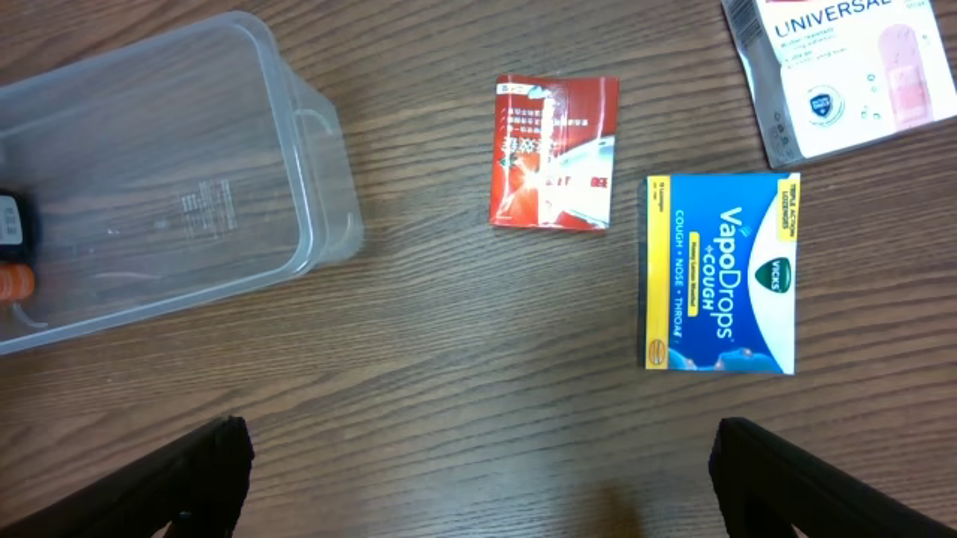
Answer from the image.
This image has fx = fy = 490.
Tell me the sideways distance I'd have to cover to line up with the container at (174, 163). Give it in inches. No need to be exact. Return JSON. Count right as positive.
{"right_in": -9}
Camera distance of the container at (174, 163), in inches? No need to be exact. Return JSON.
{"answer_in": 14}
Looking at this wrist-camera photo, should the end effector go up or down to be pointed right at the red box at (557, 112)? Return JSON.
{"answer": "up"}
